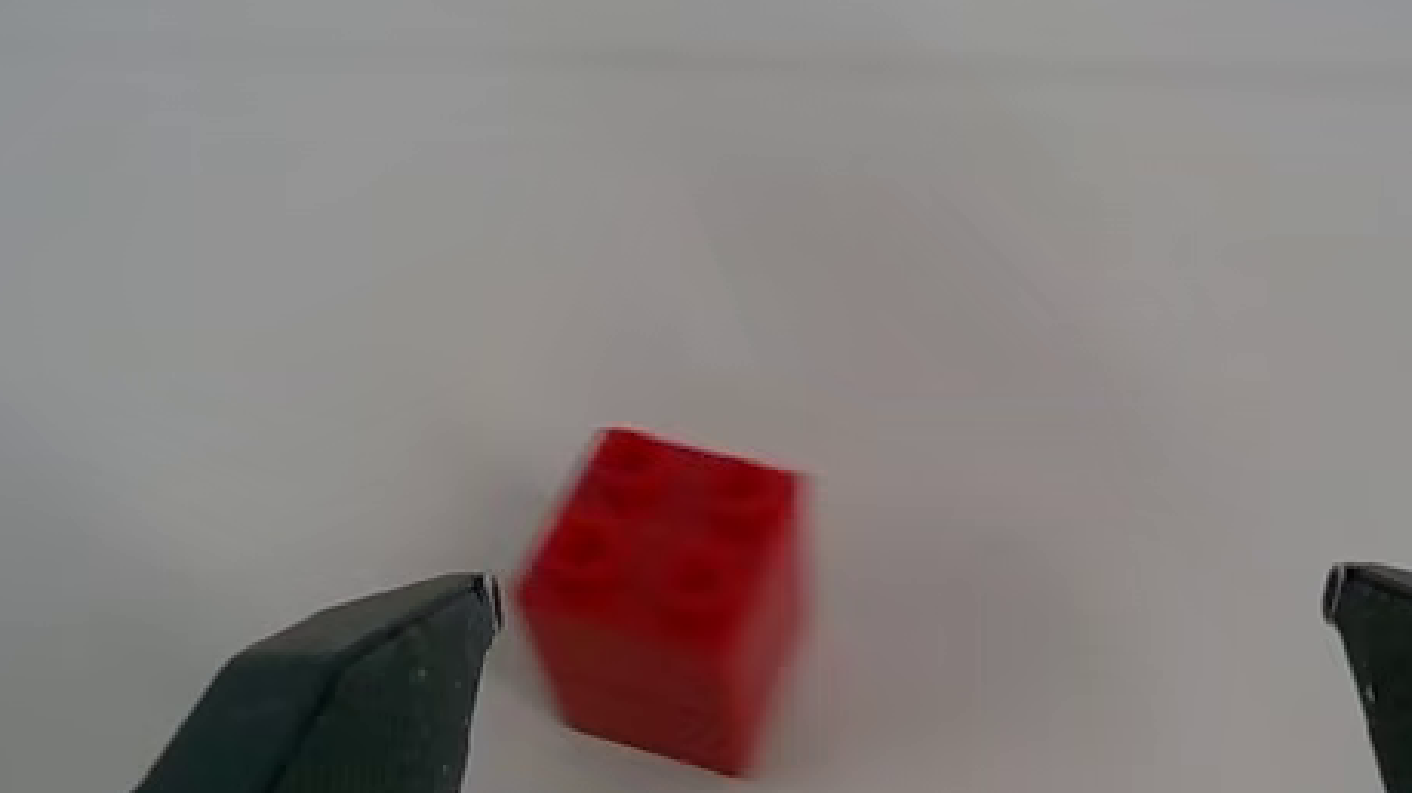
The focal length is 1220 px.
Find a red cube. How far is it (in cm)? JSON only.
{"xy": [662, 588], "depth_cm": 15.7}
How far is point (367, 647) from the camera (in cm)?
7.9
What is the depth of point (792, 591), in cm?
17.8
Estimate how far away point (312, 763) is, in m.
0.069
